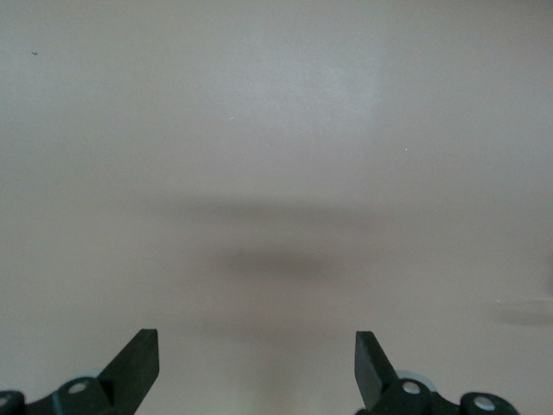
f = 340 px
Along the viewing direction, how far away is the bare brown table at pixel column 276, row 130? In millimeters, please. Roughly 516 mm.
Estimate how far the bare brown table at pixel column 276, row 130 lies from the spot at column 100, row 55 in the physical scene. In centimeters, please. Roughly 28.7 cm.
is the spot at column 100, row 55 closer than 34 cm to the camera No.
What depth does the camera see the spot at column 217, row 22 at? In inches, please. Roughly 19.1 in.
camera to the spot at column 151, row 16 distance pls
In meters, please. Roughly 0.485 m.
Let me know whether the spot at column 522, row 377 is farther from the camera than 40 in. No.
